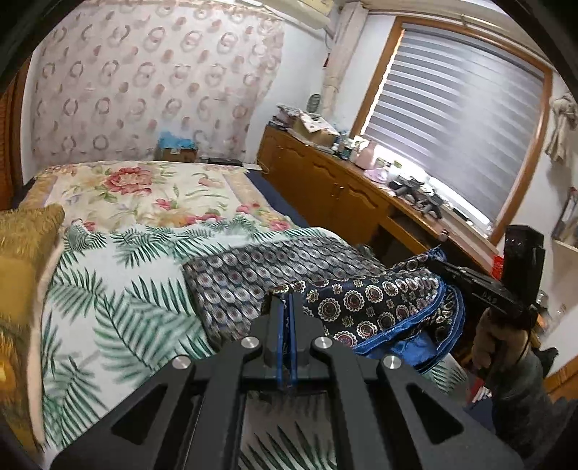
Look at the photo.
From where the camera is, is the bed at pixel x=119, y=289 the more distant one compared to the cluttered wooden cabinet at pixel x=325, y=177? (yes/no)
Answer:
No
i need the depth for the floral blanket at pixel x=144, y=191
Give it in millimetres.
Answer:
Around 849 millimetres
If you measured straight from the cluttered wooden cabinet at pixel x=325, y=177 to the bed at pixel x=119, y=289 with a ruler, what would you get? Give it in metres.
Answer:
Around 1.542 metres
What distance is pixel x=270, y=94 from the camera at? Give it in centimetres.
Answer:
Around 184.4 centimetres
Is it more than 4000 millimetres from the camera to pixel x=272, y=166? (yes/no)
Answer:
No
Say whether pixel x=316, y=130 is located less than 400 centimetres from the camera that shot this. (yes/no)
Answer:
Yes
